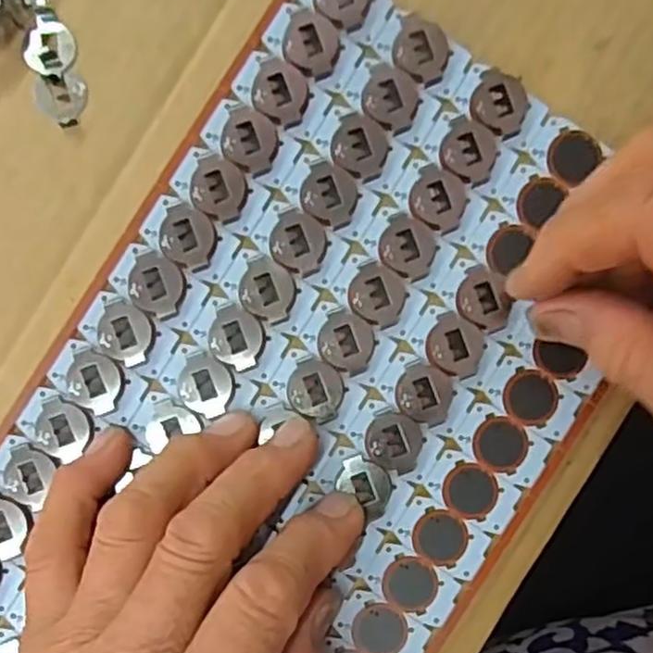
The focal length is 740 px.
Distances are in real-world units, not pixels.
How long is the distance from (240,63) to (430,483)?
14.7 cm

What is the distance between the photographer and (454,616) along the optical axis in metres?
0.226

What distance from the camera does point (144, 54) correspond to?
25.7 centimetres

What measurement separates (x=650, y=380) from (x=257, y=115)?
144mm

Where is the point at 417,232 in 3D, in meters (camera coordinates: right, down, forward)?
(0.029, -0.026, 0.246)

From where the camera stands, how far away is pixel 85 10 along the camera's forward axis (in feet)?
0.856

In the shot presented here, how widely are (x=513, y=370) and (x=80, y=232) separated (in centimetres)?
14.6

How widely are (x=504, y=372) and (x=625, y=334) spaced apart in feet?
0.141

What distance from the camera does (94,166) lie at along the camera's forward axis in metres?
0.250

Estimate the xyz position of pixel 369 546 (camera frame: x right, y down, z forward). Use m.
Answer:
(0.014, 0.072, 0.230)

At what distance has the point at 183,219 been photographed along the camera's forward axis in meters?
0.244

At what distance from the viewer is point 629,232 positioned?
18.9cm

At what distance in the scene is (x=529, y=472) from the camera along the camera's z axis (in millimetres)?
236

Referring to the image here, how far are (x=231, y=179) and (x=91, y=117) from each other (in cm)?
5.0

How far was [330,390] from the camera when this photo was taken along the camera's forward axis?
0.774 feet

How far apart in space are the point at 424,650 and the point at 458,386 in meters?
0.086

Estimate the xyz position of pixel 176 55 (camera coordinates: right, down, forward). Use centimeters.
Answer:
(-4.8, -8.2, 25.8)

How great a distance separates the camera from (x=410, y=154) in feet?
0.834
